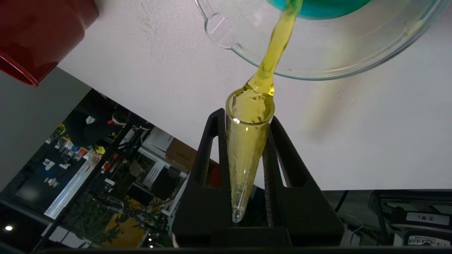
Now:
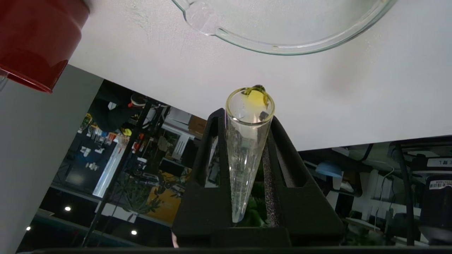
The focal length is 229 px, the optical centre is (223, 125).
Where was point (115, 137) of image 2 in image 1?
[86, 153]
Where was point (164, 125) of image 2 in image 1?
[140, 149]
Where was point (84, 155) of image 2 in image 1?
[46, 168]
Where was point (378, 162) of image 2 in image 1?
[348, 216]
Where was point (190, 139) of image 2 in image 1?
[165, 167]
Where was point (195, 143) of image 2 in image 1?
[168, 172]
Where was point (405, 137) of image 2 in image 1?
[388, 187]
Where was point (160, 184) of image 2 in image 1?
[124, 211]
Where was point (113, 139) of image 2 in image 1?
[83, 155]
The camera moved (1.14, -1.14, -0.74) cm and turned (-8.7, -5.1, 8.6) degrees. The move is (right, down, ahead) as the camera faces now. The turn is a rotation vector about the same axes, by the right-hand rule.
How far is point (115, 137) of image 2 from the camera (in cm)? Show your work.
In image 1: (86, 153)
Lens distortion: small
Without the rotation = (86, 153) rotated by (8.7, 5.1, -8.6) degrees = (117, 135)
Disparity in x = 117 − 115 = 2 px, too small to triangulate
Depth by eye ≈ 224.0 cm
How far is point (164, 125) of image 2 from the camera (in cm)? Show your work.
In image 1: (140, 149)
Lens distortion: small
Without the rotation = (140, 149) rotated by (8.7, 5.1, -8.6) degrees = (165, 124)
Disparity in x = 165 − 164 = 1 px, too small to triangulate
Depth by eye ≈ 275.7 cm
